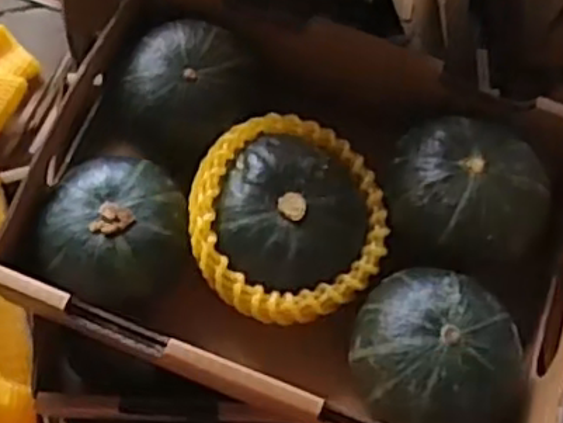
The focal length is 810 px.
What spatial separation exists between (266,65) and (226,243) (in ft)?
0.374

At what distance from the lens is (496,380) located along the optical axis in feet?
1.429

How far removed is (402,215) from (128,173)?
6.20 inches

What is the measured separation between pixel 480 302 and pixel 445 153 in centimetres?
8.6

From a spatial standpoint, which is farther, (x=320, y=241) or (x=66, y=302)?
(x=320, y=241)

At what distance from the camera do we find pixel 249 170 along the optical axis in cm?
45.9

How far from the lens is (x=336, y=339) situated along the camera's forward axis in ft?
1.584

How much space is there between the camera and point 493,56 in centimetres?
64.7

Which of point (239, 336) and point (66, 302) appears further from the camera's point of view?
point (239, 336)

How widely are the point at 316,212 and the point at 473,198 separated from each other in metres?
0.086

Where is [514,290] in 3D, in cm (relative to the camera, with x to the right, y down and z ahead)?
(13.0, 4.4, 48.2)

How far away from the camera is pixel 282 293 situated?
1.475 ft

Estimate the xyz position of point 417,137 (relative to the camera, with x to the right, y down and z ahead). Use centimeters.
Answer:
(7.9, -4.4, 48.8)

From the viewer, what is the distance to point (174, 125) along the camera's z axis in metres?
0.471

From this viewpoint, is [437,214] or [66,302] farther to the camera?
[437,214]

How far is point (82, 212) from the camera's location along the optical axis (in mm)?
440

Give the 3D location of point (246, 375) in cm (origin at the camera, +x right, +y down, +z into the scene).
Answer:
(-1.8, 8.2, 41.2)

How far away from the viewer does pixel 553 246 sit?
50.4cm

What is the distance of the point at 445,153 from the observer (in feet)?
1.554

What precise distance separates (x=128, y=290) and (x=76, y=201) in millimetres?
58

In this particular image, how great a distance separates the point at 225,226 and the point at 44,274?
0.103m
